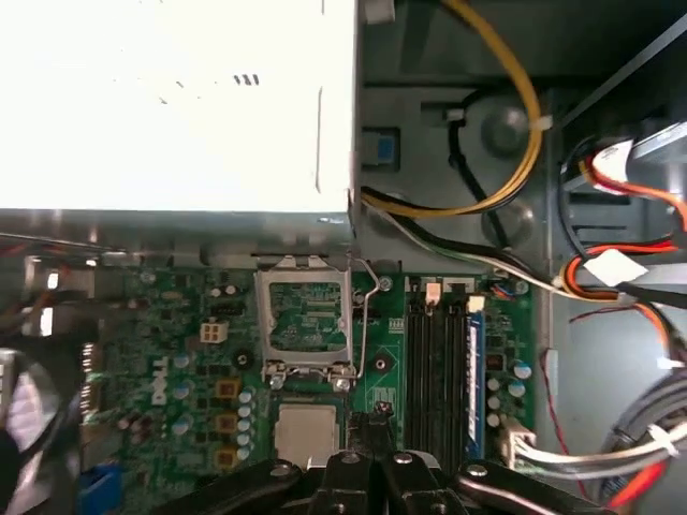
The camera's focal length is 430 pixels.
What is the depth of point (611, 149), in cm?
17.2
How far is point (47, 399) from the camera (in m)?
0.176
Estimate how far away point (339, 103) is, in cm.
9.2
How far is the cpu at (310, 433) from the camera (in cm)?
22.5
